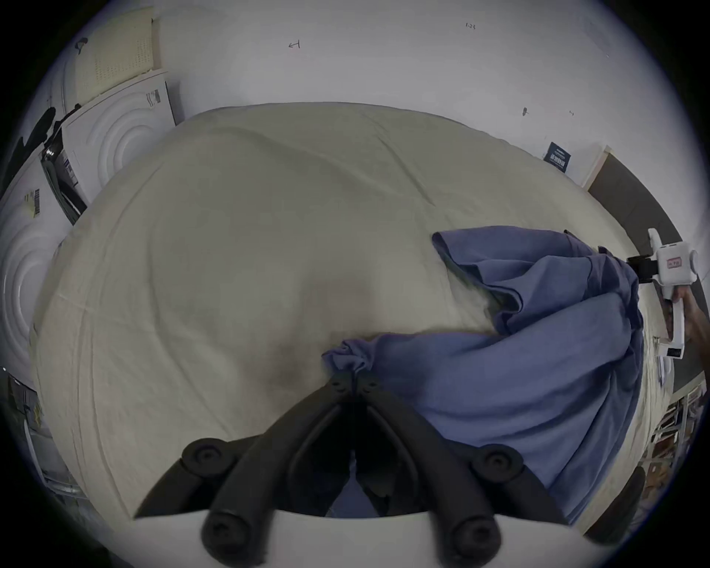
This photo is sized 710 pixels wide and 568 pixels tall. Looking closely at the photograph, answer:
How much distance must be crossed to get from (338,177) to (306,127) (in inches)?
9.59

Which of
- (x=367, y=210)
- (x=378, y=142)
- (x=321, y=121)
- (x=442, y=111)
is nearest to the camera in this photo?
(x=367, y=210)

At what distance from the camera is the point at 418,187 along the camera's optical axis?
22.1 centimetres

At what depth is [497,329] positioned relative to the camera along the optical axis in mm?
162

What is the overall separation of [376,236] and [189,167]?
33.6 cm

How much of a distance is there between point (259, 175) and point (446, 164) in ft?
0.903

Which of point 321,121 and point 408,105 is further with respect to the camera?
point 408,105

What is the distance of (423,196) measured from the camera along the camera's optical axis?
8.33 inches

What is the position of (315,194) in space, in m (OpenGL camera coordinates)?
(-0.040, 0.091, -0.196)

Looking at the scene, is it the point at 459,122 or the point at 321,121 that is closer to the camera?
the point at 321,121

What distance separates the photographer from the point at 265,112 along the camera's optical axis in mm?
457

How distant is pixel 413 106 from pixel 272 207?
82.9cm

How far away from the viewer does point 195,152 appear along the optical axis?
0.274 meters

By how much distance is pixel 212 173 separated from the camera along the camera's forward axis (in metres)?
0.220

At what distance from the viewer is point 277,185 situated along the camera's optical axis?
0.202 metres

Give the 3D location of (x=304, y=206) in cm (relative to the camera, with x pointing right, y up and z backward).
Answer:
(-4.8, 7.3, -18.4)

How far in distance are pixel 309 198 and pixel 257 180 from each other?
80 mm

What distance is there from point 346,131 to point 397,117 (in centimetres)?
27.7

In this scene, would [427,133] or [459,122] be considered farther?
[459,122]

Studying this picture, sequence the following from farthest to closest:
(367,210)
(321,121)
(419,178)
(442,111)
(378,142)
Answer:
(442,111) > (321,121) > (378,142) > (419,178) > (367,210)

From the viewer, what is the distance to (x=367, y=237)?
0.169 meters

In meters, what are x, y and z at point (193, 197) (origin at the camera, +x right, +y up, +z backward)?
(-0.197, 0.107, -0.191)
